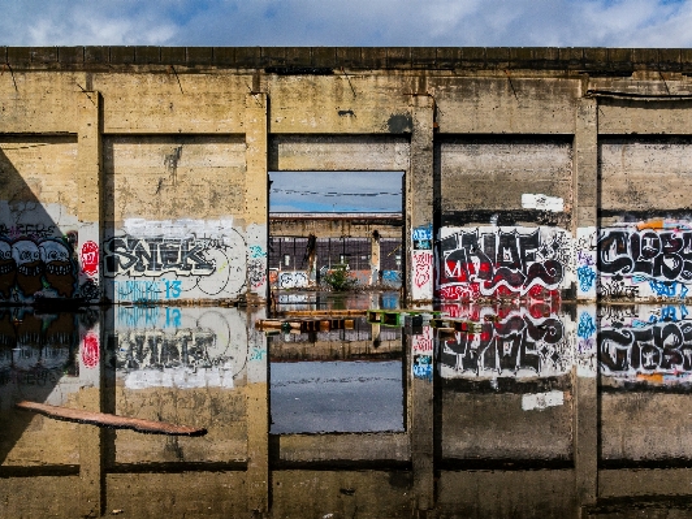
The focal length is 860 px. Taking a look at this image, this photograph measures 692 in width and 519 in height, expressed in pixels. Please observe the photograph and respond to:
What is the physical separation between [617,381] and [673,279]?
17290 millimetres

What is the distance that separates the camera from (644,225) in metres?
26.0

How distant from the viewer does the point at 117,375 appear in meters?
10.9

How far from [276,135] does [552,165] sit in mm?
8297

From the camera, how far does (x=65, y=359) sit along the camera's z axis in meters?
12.5

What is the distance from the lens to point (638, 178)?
2593 cm

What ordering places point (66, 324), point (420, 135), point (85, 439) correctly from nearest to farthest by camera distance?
1. point (85, 439)
2. point (66, 324)
3. point (420, 135)

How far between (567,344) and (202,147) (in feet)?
46.2

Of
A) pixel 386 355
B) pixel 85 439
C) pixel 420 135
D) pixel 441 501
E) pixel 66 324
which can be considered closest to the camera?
pixel 441 501

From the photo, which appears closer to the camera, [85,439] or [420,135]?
[85,439]

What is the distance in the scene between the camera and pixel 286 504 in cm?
561

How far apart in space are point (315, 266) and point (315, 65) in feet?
71.0

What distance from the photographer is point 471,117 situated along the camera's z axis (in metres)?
25.2

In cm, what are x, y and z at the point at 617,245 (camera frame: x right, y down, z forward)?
(820, -43, 2596)

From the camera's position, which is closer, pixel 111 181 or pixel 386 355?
pixel 386 355

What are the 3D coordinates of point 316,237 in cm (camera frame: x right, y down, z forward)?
(-152, -115, 4465)

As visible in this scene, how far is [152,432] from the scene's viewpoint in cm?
759

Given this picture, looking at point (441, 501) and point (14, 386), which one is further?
point (14, 386)

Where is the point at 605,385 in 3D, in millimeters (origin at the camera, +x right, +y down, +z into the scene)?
(3077, 1496, 10179)

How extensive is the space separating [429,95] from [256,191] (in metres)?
5.77

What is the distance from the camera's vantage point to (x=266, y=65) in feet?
81.9

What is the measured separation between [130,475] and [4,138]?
21.1m

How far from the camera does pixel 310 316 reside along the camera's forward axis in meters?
19.7
